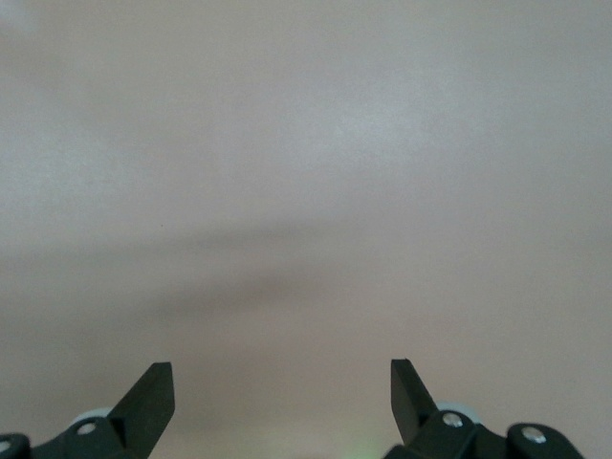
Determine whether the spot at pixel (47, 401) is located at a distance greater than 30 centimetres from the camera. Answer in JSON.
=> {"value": true}
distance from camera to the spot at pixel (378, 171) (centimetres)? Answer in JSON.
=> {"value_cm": 60.4}
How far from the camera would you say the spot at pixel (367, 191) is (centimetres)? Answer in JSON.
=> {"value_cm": 61.0}
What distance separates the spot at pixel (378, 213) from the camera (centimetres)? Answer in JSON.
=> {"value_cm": 61.6}
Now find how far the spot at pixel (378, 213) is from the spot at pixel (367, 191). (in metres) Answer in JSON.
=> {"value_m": 0.041}
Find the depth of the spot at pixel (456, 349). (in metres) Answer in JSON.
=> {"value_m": 0.654}
